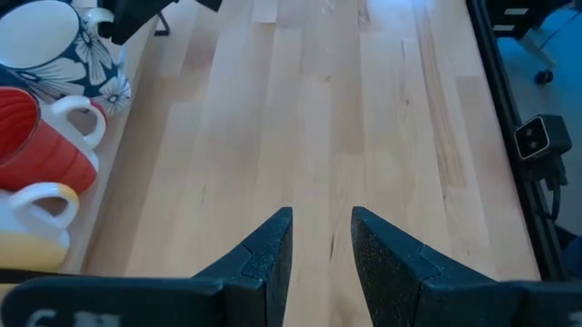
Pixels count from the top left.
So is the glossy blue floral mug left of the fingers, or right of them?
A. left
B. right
A
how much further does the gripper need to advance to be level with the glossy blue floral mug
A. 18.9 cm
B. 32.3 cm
A
